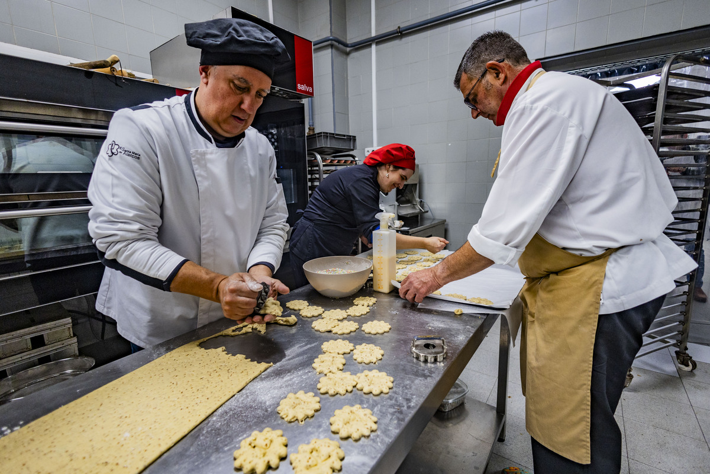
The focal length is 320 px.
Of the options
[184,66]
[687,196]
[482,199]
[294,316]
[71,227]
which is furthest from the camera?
[482,199]

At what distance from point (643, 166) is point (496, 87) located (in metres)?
0.59

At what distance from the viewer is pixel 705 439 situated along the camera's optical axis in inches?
75.2

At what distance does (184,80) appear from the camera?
2.50 meters

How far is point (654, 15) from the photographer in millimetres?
2893

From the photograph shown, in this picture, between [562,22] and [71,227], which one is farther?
[562,22]

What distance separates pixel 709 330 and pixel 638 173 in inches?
127

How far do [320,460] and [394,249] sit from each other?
3.26 feet

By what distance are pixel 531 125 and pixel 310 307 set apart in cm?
105

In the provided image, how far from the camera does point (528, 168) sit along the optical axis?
1029 millimetres

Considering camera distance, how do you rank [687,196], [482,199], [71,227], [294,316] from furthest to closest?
[482,199]
[687,196]
[71,227]
[294,316]

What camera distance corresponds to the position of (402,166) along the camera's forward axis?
2.26 m

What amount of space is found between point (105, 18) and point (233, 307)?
10.2 ft

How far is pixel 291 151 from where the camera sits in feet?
10.5

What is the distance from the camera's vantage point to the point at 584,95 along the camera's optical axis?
1035 mm

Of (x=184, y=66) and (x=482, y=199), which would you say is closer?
(x=184, y=66)

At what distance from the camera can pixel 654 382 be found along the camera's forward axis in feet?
8.13

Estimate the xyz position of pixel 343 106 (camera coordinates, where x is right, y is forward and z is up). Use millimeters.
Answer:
(-175, 4891, 1980)

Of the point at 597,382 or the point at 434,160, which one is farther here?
the point at 434,160

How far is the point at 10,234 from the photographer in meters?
1.72

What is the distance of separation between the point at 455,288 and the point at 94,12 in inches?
138

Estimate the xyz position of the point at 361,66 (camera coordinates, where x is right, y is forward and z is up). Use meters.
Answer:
(0.09, 4.73, 2.50)

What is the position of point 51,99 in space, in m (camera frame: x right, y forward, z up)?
(-1.65, 1.75, 0.75)
